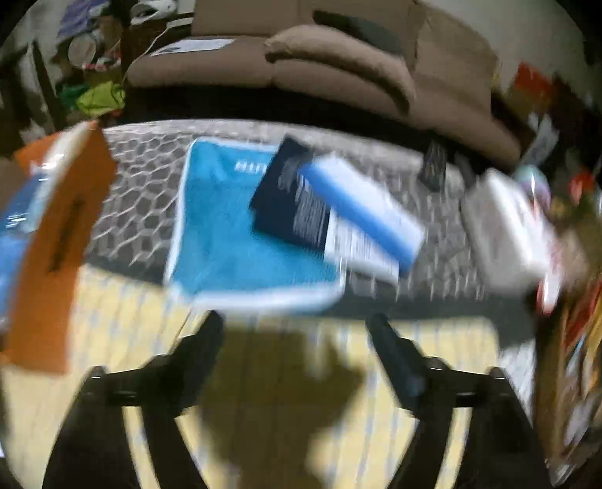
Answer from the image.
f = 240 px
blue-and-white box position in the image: (361,209)
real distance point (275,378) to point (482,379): 164 mm
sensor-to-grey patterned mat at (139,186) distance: 264 mm
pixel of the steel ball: not in the image
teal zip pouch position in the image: (224,240)
